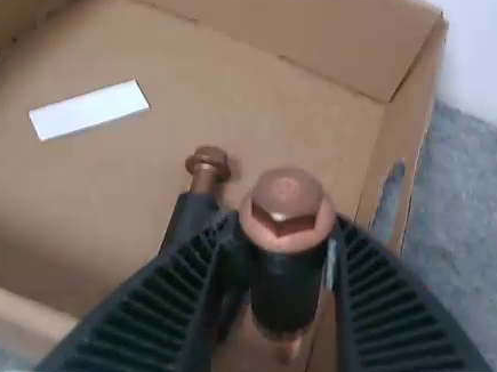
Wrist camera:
the held sleeve near (283, 291) ↔ the white label near (89, 110) distance (centimeters) ... 16.0
nearest pick (the white label, the held sleeve) ... held sleeve
